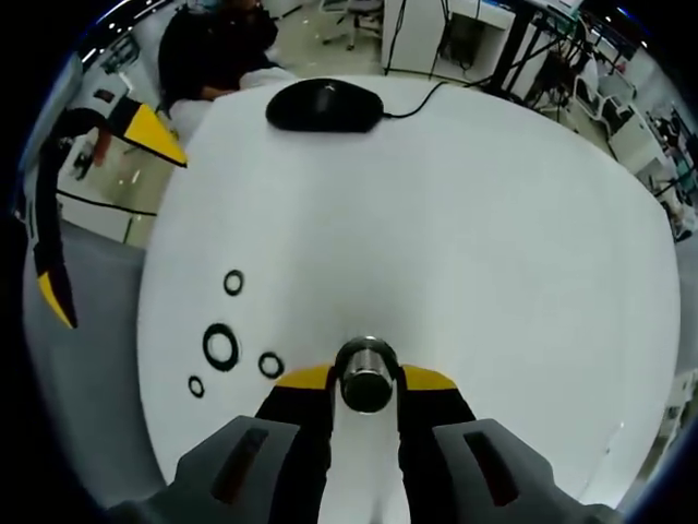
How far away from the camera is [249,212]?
16.7 cm

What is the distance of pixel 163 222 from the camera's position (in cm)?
17.2

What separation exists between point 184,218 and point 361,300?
18.0 cm

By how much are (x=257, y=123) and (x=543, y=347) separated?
0.337m

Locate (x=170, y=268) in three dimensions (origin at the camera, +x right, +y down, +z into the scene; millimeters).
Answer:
(-170, 1, 160)

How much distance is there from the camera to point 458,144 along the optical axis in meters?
0.176

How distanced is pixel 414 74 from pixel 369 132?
5.671 feet

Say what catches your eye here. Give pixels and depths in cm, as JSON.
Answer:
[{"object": "large bolt", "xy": [368, 378], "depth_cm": 7.6}]

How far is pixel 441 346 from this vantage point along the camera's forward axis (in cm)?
13.9

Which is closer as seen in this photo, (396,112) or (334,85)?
(334,85)

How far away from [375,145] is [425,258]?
0.104 meters

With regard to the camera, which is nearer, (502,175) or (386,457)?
(386,457)

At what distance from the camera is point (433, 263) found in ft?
0.498

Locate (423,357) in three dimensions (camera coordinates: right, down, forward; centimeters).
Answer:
(4.3, 5.9, 13.8)

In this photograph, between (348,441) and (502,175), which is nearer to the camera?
(348,441)

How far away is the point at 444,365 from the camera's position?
0.445ft

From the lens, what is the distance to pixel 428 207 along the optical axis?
16.2 centimetres

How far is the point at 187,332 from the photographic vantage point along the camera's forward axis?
146 millimetres
